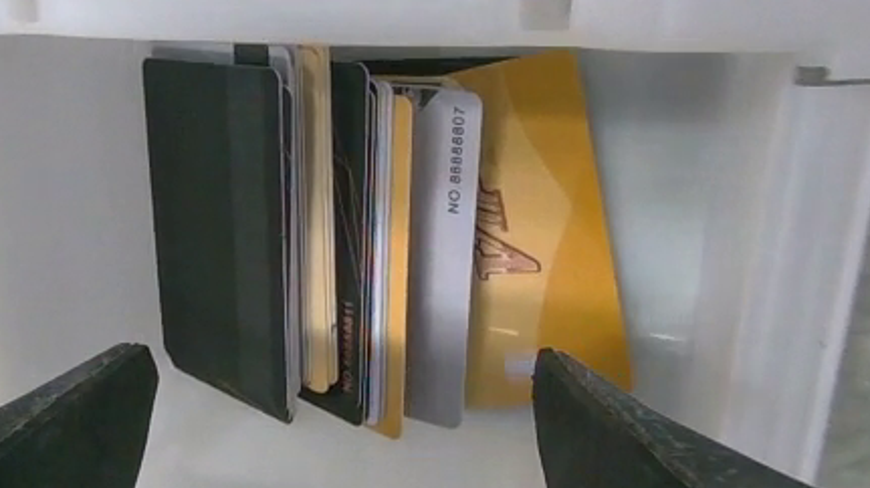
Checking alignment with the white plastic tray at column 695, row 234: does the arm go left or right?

right

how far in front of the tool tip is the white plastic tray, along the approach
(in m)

0.04

